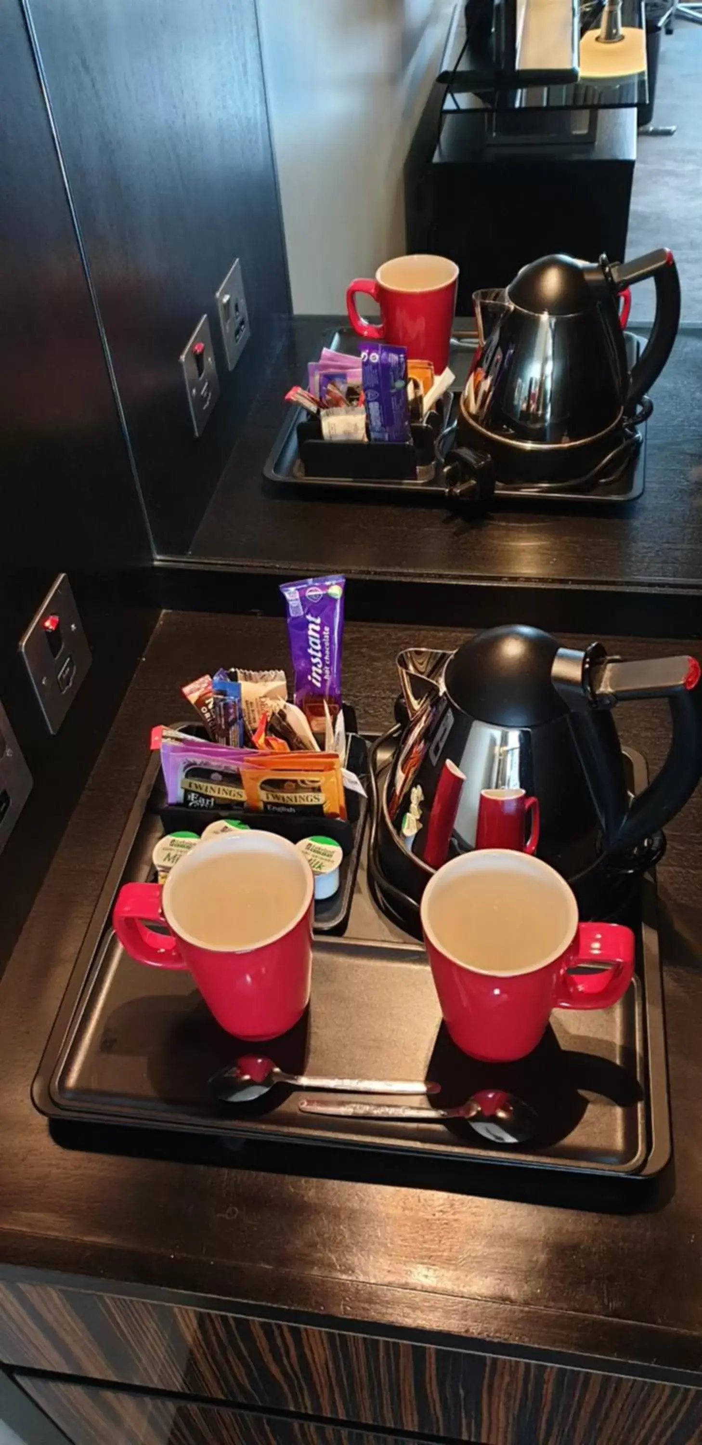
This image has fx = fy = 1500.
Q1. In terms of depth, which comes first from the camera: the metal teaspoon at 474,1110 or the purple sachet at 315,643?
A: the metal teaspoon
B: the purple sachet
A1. A

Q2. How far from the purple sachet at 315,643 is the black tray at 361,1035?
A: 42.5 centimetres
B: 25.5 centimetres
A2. B

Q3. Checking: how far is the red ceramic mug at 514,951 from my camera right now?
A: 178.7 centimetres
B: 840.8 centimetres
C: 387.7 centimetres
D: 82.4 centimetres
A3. D

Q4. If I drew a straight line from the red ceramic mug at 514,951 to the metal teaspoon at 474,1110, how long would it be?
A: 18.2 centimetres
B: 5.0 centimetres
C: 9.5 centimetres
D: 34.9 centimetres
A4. C

